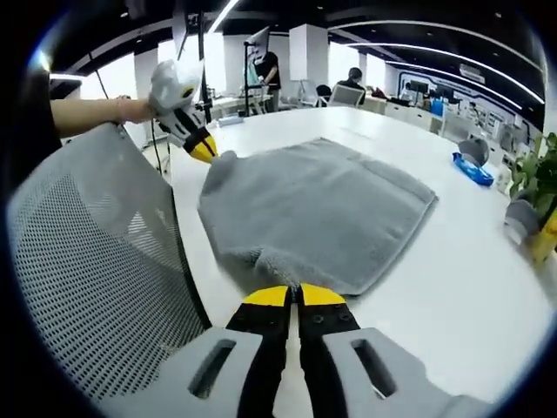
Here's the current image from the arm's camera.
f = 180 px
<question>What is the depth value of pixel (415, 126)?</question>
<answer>~81.2 centimeters</answer>
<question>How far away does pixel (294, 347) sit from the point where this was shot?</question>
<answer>~11.6 centimeters</answer>
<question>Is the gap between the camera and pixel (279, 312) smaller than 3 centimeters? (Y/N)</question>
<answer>N</answer>
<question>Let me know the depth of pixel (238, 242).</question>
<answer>~20.3 centimeters</answer>
